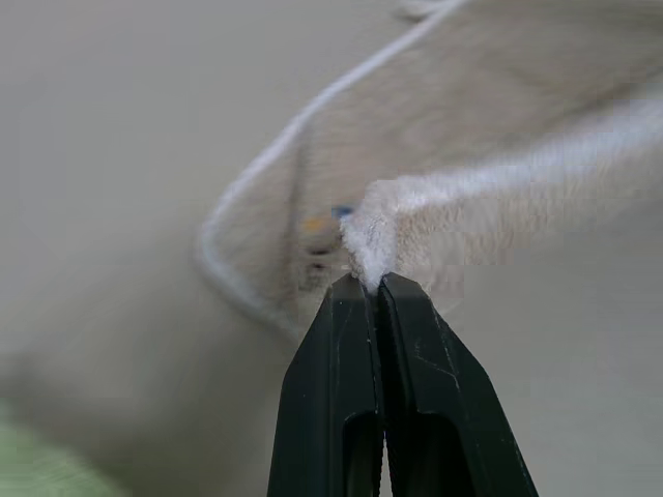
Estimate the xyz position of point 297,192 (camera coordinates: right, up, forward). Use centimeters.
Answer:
(-1.7, 2.9, 20.6)

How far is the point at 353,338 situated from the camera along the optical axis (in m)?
0.069

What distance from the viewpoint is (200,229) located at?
202 millimetres

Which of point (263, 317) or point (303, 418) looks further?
point (263, 317)

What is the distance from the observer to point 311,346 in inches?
2.70

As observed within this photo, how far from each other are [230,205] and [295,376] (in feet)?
0.511

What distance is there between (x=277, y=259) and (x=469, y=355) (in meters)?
0.130

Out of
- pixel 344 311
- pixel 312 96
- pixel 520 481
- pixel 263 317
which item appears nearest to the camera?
pixel 520 481

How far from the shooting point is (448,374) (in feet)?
0.207

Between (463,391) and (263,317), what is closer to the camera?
(463,391)

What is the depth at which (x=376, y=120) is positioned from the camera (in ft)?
0.738

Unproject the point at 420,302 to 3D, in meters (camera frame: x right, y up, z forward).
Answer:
(0.017, -0.010, 0.077)

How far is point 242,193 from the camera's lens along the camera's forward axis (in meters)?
0.210

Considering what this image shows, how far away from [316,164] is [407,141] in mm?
48

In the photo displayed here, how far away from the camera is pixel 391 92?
0.772ft

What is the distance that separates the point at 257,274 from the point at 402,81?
145mm

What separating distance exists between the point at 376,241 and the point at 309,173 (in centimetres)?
12.5

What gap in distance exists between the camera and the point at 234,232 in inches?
7.80

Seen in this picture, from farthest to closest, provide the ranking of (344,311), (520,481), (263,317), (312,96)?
(312,96) → (263,317) → (344,311) → (520,481)

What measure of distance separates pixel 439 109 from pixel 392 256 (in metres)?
0.157

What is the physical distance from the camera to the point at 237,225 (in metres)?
0.200

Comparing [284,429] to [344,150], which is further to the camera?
[344,150]

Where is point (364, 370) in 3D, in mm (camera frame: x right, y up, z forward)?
(5, -19, 63)
